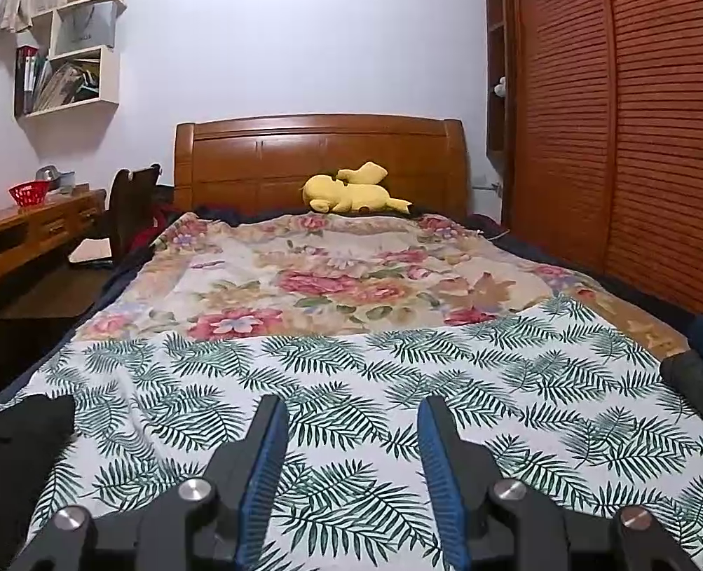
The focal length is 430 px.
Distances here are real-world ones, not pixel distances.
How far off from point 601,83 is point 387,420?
1.287m

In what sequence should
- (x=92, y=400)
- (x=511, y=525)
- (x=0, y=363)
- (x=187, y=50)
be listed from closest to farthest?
(x=511, y=525) → (x=92, y=400) → (x=0, y=363) → (x=187, y=50)

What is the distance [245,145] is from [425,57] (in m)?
1.057

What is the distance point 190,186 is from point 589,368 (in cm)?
188.3

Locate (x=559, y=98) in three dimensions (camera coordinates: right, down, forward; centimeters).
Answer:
(80.4, -73.2, 141.9)

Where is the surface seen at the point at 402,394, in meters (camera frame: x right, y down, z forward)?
(0.082, 0.175, 0.672)

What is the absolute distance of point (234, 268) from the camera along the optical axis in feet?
4.503

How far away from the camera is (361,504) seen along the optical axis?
443mm

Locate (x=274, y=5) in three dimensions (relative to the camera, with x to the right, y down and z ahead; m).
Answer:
(-0.401, -1.454, 1.870)

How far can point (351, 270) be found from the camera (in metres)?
1.364

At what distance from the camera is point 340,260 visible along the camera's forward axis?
4.849ft

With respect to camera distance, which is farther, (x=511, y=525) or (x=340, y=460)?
(x=340, y=460)

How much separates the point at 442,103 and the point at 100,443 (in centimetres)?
220.9

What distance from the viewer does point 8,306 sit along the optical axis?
4.020ft

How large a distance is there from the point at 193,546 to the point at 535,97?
6.351ft

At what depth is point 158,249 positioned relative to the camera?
1521 mm

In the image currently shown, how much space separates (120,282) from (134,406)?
31.31 inches

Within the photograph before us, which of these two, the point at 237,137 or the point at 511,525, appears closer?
the point at 511,525

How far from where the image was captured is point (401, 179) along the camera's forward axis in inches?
82.82

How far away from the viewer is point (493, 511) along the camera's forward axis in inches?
2.95

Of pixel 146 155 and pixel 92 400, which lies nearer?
pixel 92 400

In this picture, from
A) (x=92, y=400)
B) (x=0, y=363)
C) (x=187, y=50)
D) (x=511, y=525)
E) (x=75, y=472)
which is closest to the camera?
(x=511, y=525)

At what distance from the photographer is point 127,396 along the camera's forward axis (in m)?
0.611
